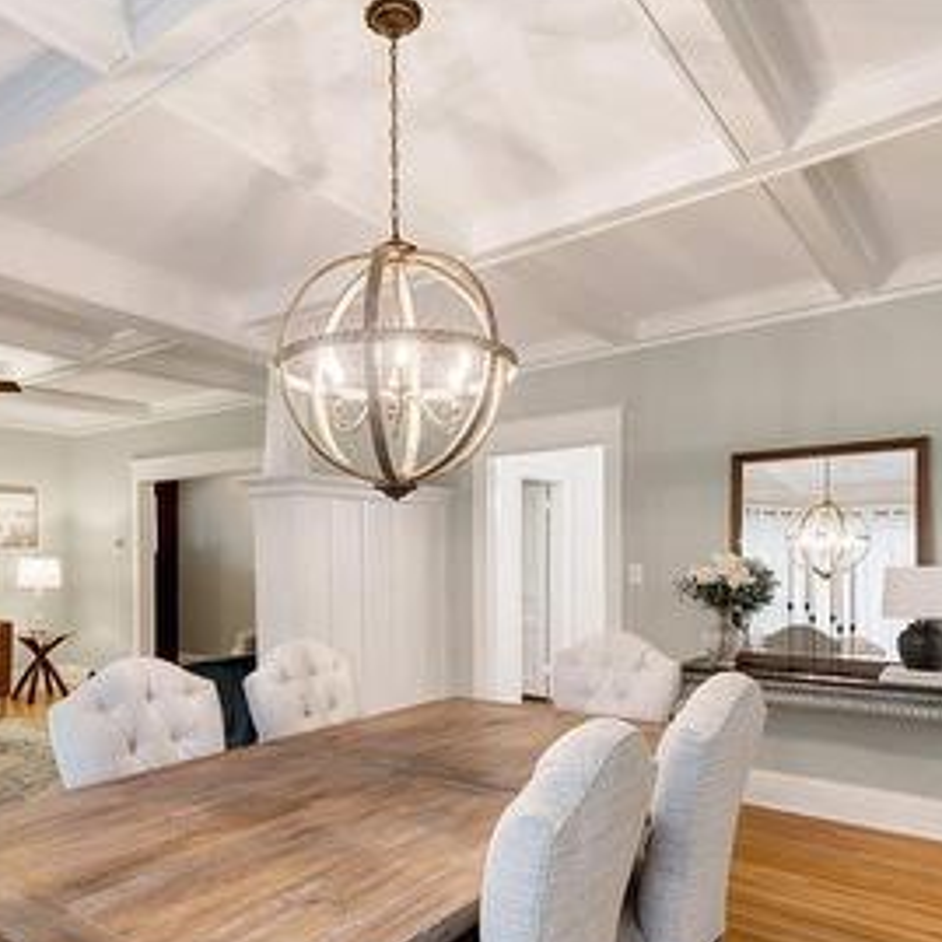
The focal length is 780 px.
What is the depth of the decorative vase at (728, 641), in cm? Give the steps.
Endpoints: (732, 614), (723, 670)
True size ~ 27.9 cm
Size in the image = sqrt((732 - 723)**2 + (670 - 614)**2) = 57 px
Depth = focal length * true size / size in the image = 780 * 27.9 / 57 = 381.8 cm
